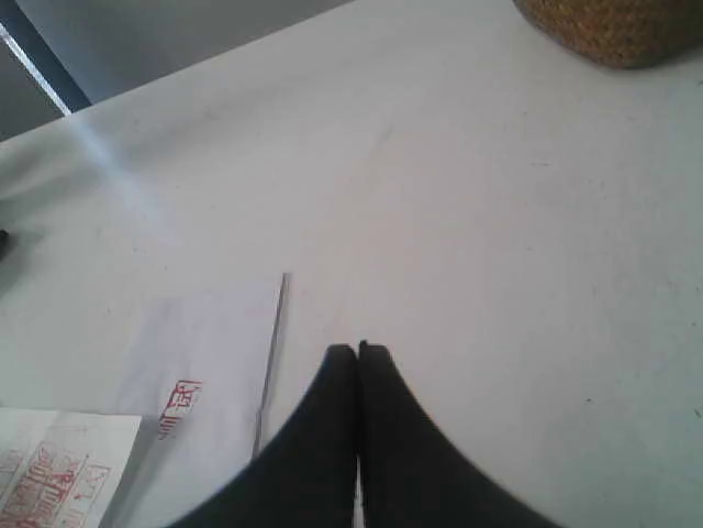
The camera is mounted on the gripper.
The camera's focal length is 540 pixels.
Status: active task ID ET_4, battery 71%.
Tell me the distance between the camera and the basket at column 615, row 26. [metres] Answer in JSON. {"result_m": 0.353}
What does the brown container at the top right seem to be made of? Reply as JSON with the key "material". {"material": "woven straw or wicker"}
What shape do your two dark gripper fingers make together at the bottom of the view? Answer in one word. Triangle
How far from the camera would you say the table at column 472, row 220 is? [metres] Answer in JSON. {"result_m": 0.322}
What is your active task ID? It is ET_4.
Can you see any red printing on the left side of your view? Yes, there is red printing there.
